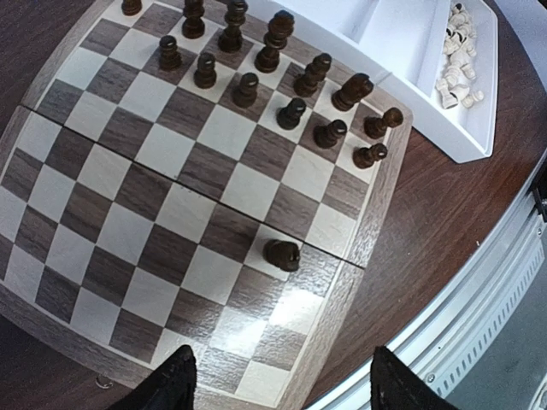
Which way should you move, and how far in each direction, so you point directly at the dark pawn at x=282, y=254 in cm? left 0.1 cm; up 0.4 cm
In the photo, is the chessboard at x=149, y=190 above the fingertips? yes
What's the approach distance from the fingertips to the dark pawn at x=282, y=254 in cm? 6.8 cm
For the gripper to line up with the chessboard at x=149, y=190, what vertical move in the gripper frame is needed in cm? up 3.2 cm
